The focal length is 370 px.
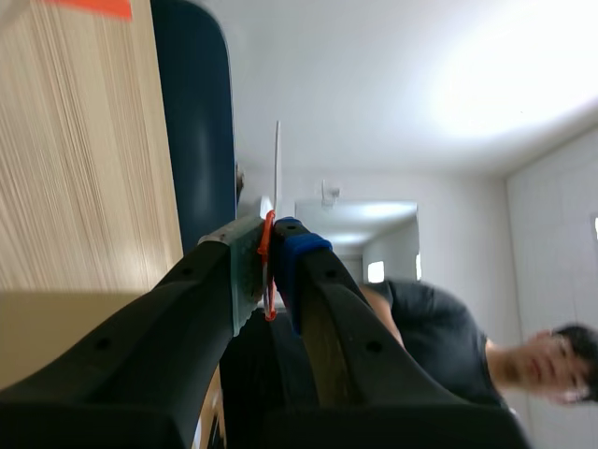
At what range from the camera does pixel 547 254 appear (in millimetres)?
2524

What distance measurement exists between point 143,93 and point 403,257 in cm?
297.9

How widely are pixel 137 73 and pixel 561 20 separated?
1.63m

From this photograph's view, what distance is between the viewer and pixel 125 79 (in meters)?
0.37

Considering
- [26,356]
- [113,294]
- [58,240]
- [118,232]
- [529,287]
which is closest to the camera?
[26,356]

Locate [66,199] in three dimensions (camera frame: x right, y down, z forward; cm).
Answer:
(-18.5, -1.8, 28.2)

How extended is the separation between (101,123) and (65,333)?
0.22m

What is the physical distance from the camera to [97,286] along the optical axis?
12.87 inches

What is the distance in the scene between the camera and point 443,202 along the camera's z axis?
9.729 ft

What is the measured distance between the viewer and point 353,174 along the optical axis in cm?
299.2

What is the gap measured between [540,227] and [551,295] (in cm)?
47.3

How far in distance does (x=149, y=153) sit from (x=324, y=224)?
2.89 metres

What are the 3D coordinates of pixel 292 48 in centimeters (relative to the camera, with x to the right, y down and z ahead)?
(-4.9, -73.9, 154.3)

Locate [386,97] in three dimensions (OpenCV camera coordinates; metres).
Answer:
(0.426, -0.649, 1.899)

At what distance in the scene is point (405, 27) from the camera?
1.42 meters

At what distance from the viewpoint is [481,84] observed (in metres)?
1.77

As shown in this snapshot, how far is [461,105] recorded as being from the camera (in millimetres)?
1949

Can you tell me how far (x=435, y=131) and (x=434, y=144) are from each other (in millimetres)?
195

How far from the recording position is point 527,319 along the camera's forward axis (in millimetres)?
2712

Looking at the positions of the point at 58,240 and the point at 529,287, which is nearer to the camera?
the point at 58,240

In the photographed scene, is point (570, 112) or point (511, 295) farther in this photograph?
point (511, 295)

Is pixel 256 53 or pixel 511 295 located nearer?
pixel 256 53

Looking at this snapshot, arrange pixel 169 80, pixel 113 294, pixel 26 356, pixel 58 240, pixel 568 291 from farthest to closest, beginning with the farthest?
pixel 568 291
pixel 169 80
pixel 58 240
pixel 113 294
pixel 26 356
